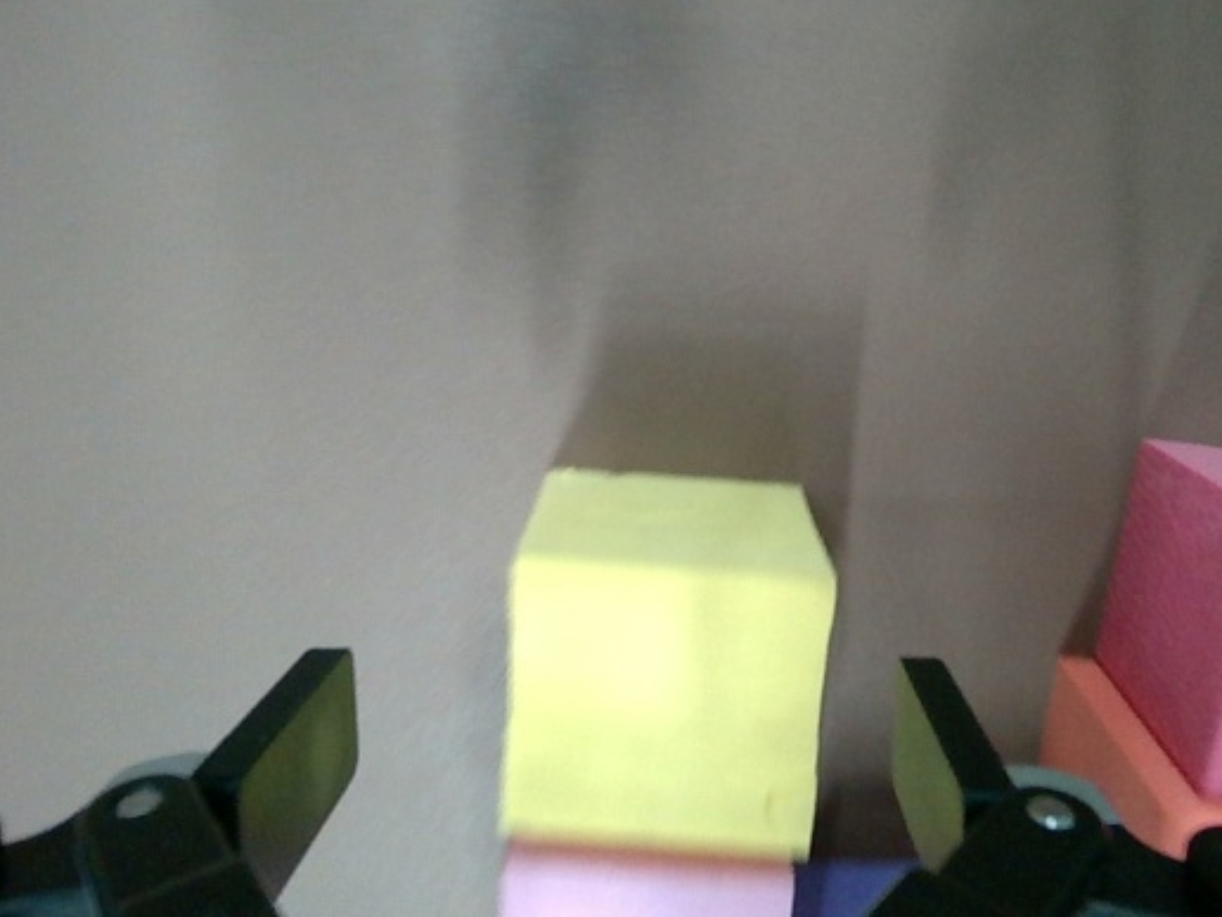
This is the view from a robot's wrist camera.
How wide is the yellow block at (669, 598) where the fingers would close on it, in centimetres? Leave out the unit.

6.0

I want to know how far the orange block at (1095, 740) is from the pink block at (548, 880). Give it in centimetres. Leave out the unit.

12.9

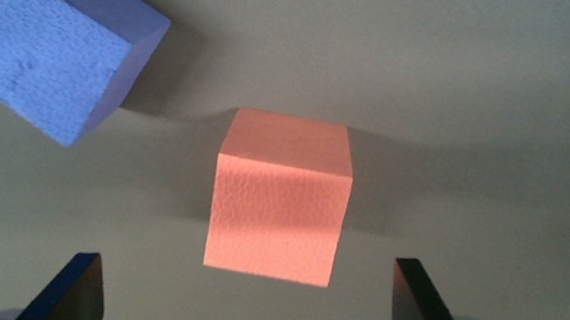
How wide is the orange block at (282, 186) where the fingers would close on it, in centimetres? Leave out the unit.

5.8

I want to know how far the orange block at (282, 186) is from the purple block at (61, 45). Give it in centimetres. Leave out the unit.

10.9

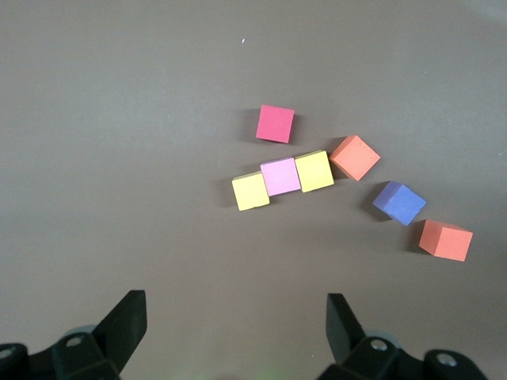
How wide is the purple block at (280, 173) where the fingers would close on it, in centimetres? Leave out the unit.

6.2

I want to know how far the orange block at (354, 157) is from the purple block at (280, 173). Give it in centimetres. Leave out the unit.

13.9

